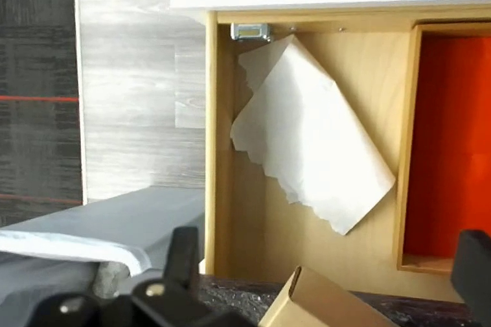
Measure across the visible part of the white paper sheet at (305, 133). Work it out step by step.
True span ~ 13.1 cm
Edge pixels: (264, 170), (345, 98)
Span in the image = sqrt((345 - 264)**2 + (170 - 98)**2) = 108 px
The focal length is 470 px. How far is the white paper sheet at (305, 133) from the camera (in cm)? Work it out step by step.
Depth = focal length * true span / span in the image = 470 * 13.1 / 108 = 57.0 cm
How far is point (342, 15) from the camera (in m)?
0.48
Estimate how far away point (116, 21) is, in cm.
140.9
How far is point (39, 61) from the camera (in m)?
1.49
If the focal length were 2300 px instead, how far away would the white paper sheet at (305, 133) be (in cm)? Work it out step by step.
Depth = focal length * true span / span in the image = 2300 * 13.1 / 108 = 279.0 cm
